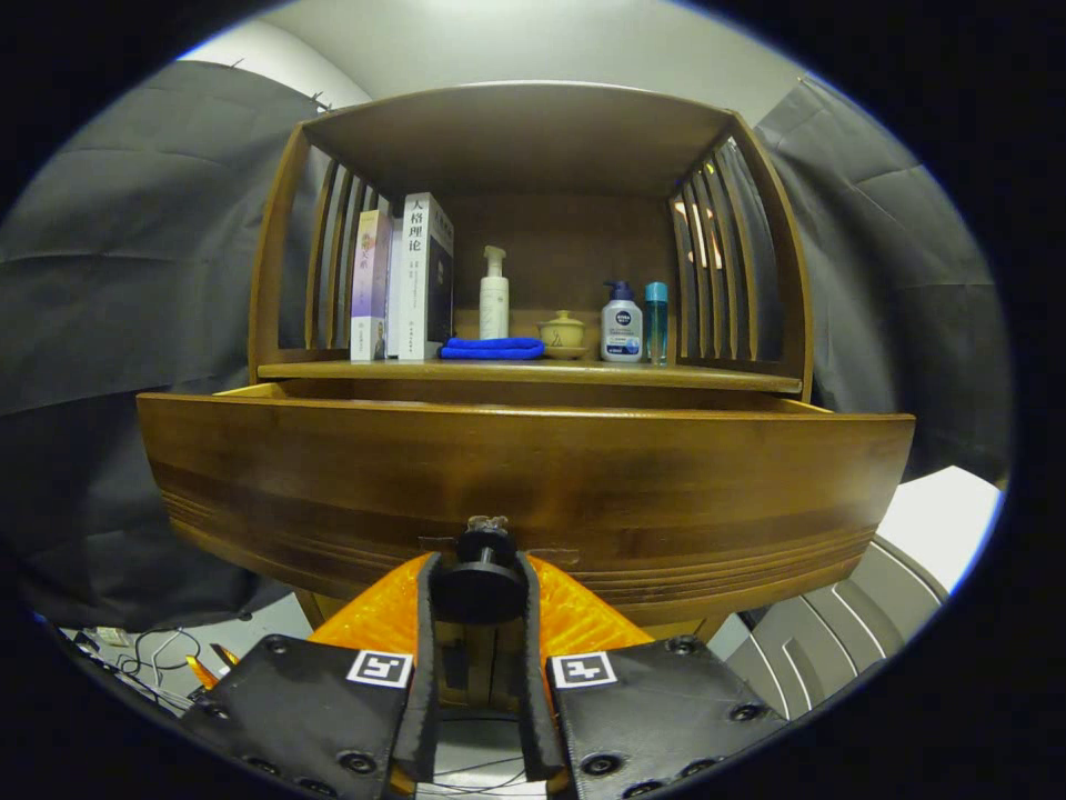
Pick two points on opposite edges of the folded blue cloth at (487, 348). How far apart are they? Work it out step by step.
True size ≈ 13.9 cm
Edge pixels: (440, 348), (544, 348)
Size in the image = 544 - 440 = 104 px
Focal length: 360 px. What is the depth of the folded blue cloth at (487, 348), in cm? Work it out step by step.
Distance = focal length × true size / size in the image = 360 × 13.9 / 104 = 48.1 cm
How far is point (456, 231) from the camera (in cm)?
61.4
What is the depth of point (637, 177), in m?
0.46
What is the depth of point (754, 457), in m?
0.14
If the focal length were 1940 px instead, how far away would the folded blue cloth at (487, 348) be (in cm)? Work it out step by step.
Distance = focal length × true size / size in the image = 1940 × 13.9 / 104 = 259.3 cm
